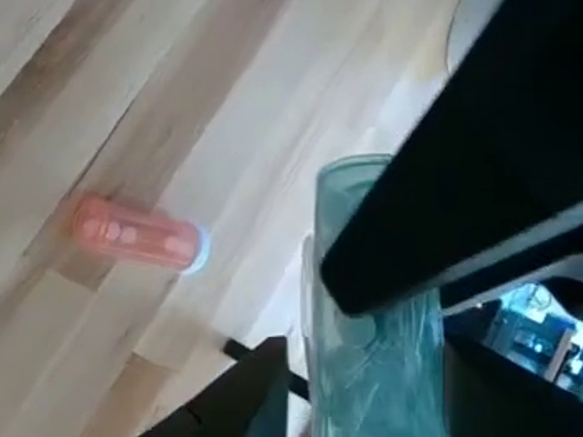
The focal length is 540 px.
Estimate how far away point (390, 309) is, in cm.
10.1
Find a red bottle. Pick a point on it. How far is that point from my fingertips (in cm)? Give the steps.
Where the fingertips would meet: at (374, 357), depth: about 10.9 cm
Red bottle: at (132, 234), depth: about 25.5 cm
Forward = object depth - fingertip depth = 25.5 - 10.9 = 14.6 cm
Right of the fingertips: about -10.1 cm
Down from the fingertips: about -3.3 cm
Total distance = sqrt(forward^2 + right^2 + down^2) = sqrt(14.6^2 + (-10.1)^2 + (-3.3)^2) = 18.1 cm
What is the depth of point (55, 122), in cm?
21.0
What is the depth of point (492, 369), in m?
0.09
